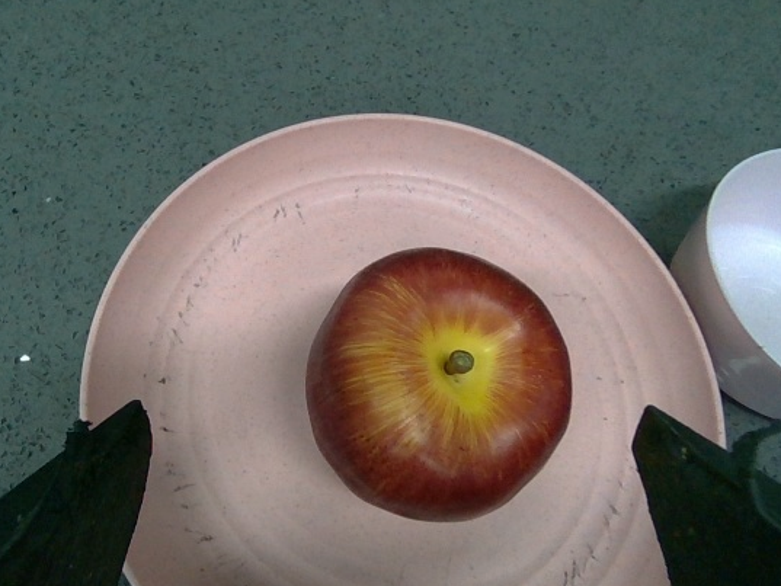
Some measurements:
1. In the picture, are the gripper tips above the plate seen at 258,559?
yes
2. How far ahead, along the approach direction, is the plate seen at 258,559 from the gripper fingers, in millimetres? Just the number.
46
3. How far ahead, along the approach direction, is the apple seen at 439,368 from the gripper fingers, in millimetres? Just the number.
44
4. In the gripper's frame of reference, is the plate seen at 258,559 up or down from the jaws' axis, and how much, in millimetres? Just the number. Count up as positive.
-96
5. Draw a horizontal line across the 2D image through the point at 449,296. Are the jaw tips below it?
yes
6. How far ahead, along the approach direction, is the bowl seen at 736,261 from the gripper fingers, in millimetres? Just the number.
159
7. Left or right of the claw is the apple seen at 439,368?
right
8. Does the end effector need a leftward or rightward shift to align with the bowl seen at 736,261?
right
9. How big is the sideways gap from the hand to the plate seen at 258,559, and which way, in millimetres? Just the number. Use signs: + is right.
-35
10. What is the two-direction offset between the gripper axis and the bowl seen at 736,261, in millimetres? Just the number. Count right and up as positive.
[172, -40]
